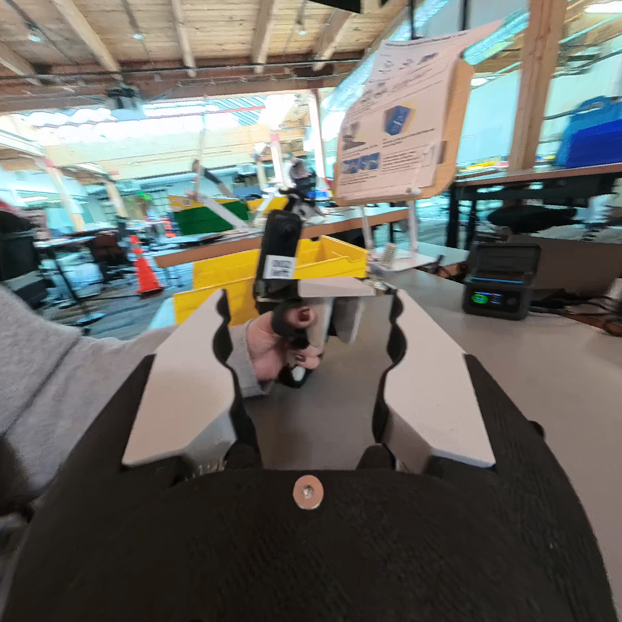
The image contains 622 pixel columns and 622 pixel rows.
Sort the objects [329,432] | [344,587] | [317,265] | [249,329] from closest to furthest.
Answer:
[344,587] → [329,432] → [249,329] → [317,265]

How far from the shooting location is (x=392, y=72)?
2.187ft

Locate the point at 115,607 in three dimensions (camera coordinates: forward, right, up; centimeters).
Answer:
(3.8, -2.8, -4.3)

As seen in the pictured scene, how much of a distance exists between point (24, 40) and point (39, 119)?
5.106 feet

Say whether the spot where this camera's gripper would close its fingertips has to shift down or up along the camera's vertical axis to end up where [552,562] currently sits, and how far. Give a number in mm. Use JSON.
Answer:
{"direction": "down", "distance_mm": 56}

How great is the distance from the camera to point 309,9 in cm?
410.8

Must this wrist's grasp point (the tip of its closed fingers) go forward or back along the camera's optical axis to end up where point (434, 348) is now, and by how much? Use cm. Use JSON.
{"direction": "back", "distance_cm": 6.3}

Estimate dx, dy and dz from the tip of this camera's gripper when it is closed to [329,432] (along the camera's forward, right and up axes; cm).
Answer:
(7.9, 1.7, -12.1)

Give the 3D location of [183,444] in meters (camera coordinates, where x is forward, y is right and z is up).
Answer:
(0.062, -0.030, -0.032)

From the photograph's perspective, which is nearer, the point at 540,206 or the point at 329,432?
the point at 329,432

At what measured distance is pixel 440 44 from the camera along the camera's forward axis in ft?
2.008

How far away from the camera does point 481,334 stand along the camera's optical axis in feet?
1.084

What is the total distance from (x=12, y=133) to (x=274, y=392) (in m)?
7.907

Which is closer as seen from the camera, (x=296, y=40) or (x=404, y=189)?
(x=404, y=189)

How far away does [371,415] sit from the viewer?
243 mm

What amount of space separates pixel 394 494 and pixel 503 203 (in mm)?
3144

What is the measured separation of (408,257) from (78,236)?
5189 mm

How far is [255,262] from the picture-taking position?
0.549 meters

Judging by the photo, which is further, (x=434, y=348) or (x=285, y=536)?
(x=434, y=348)

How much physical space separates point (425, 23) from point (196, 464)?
560.0cm

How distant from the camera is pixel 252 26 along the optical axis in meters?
4.245

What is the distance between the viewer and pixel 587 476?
0.171 meters

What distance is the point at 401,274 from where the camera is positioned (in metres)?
0.576

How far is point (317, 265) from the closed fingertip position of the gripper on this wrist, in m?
0.229

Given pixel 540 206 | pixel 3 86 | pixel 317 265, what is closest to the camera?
pixel 317 265

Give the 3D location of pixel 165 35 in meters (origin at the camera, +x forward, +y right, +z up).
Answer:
(4.084, -2.284, 4.307)

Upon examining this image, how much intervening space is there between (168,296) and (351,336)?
3.355 meters
